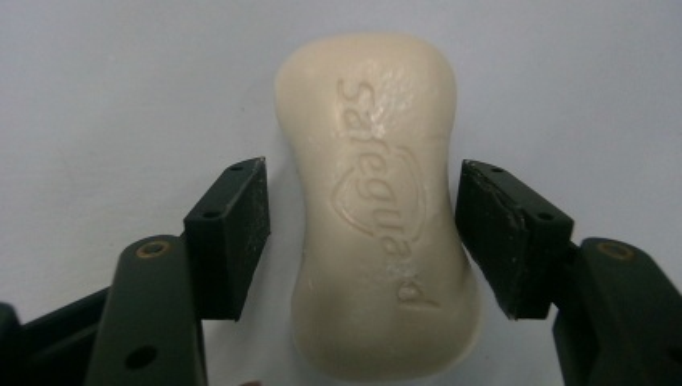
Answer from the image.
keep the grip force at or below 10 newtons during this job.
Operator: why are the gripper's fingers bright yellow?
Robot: they're not, they're black
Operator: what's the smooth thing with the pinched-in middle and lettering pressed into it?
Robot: it's a bar of safeguard soap.
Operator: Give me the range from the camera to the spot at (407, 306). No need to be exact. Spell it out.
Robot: eight centimetres
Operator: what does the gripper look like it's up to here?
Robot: grasping an item
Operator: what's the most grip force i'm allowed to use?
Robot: you can use up to 10 newtons.
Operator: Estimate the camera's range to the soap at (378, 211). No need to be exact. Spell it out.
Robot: eight centimetres
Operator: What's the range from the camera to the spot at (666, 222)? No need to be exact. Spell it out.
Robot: twelve centimetres
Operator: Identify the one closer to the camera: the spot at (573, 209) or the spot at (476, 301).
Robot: the spot at (476, 301)
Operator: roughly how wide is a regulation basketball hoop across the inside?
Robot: it's about 18 inches, or 46 cm, across.
